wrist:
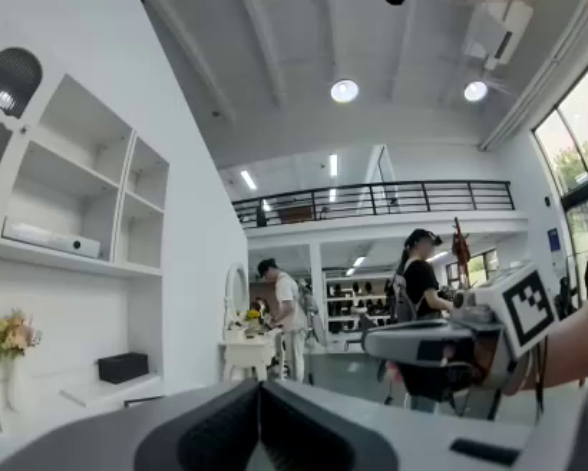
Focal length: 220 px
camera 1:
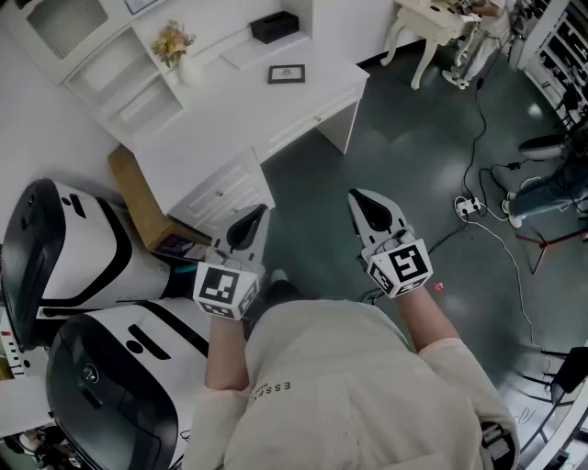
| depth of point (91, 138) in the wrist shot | 0.74 metres |
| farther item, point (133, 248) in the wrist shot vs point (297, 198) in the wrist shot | point (297, 198) in the wrist shot |
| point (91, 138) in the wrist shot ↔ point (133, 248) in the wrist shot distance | 0.60 metres |
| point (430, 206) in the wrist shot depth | 4.80 metres |
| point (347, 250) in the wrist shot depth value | 5.20 metres |
